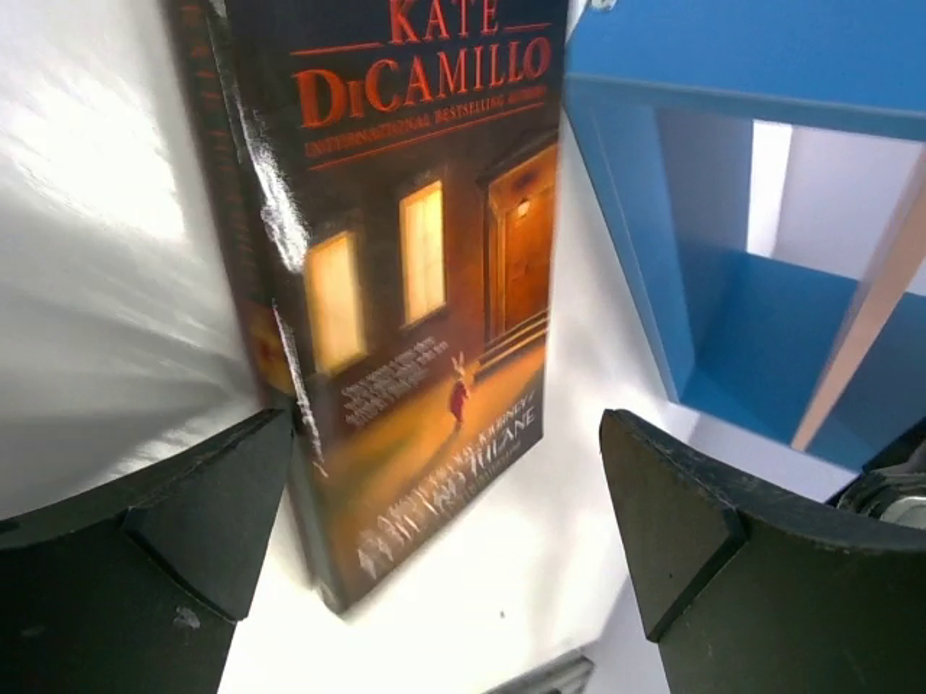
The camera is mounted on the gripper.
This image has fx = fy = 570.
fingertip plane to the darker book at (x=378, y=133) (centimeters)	4.6
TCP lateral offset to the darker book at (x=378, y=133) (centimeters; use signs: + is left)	+1.6
